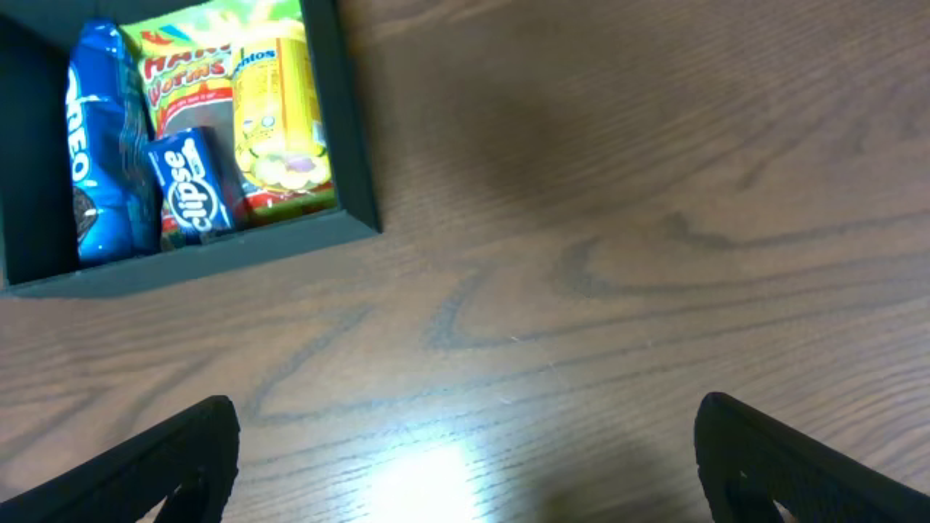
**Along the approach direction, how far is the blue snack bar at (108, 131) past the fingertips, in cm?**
Approximately 24.2 cm.

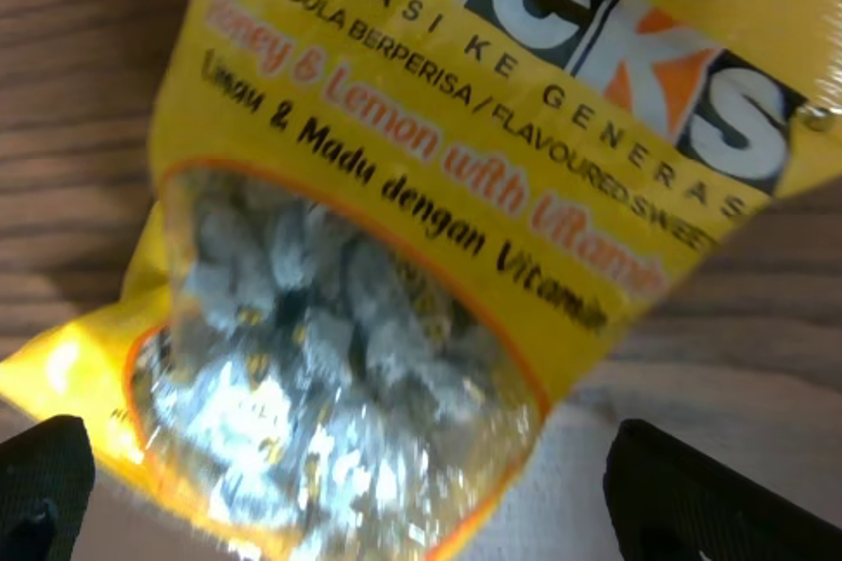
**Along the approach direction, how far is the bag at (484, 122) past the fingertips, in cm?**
Approximately 1.0 cm.

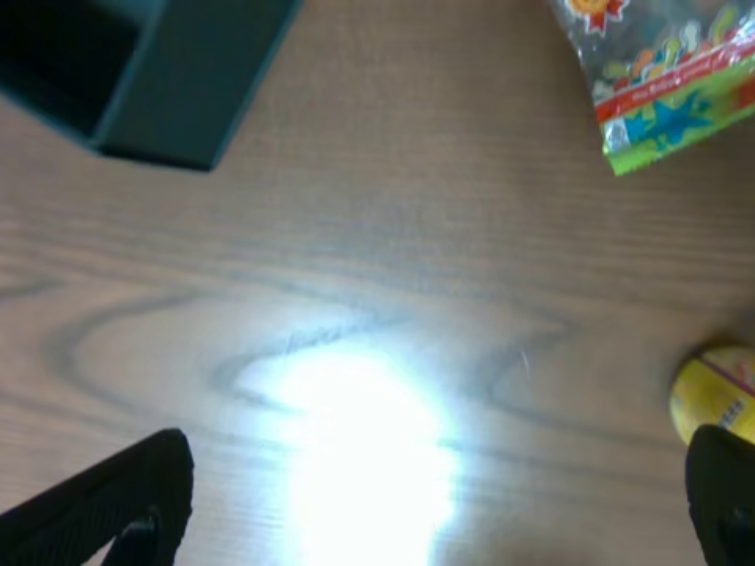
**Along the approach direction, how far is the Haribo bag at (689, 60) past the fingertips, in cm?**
Approximately 15.4 cm.

